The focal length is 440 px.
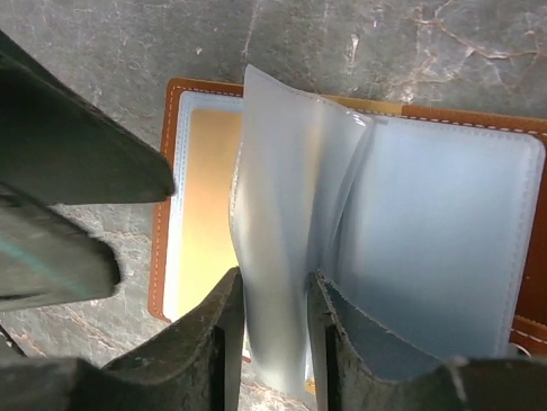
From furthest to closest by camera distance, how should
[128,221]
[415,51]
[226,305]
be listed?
[128,221] → [415,51] → [226,305]

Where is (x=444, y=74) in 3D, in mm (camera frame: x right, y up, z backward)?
(49, 37, -126)

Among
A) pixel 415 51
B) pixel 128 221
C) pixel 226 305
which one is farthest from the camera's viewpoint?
pixel 128 221

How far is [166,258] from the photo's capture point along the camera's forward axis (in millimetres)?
186

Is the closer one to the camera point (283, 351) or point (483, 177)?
point (483, 177)

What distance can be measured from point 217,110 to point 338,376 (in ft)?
0.360

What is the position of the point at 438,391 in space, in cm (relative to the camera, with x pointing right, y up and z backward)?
(1.5, -1.6, -3.8)

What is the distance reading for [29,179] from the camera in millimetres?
140

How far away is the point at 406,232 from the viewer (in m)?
0.126

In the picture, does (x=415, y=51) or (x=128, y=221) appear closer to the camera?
(x=415, y=51)

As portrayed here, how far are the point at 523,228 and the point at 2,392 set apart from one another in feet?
0.372

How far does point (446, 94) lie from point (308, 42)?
49 mm

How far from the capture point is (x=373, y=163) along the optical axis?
13.2cm

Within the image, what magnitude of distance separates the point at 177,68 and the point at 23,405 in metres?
0.168

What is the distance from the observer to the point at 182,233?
0.178 meters

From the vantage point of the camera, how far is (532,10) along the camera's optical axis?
0.113 meters

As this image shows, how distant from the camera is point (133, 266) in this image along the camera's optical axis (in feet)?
0.692

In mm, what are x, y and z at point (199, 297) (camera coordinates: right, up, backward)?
(-30, -37, -178)

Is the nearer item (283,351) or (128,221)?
(283,351)

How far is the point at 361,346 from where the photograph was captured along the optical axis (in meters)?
0.082

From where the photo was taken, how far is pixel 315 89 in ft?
0.489

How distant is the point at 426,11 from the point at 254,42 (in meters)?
0.060

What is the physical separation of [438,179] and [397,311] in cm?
3.9
